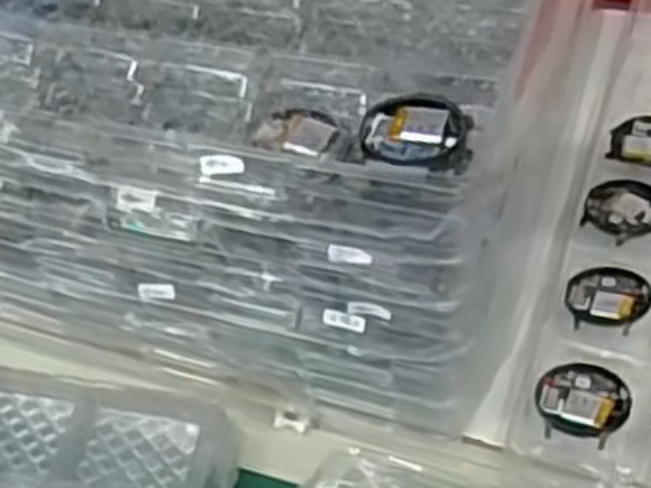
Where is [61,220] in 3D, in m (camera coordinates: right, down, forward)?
(-0.135, -0.012, 0.519)

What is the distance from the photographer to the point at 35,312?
589mm

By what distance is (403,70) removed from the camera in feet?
1.598

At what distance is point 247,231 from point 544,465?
0.178m

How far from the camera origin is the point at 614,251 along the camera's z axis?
1.915 feet

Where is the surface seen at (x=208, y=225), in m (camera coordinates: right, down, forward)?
(-0.054, -0.009, 0.471)

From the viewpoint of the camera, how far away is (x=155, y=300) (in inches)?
20.56

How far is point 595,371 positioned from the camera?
0.522 metres

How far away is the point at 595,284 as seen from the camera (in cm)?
56.3

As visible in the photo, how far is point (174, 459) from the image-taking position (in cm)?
53.4

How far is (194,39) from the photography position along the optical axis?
0.518 metres

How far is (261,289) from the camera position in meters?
0.486

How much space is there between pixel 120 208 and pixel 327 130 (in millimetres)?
103

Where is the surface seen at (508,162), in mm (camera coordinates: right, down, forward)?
(81, -36, 468)
